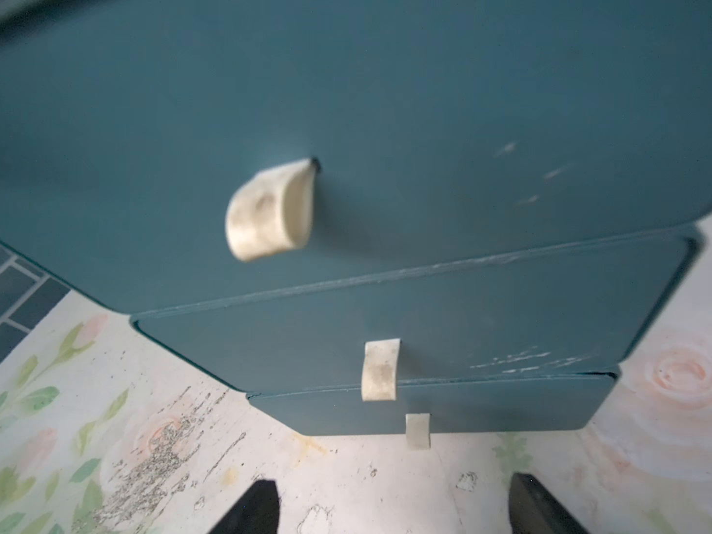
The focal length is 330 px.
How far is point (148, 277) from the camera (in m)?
0.104
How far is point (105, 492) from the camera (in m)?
0.264
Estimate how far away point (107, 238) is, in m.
0.092
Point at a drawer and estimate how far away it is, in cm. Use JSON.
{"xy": [531, 312], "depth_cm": 10.8}
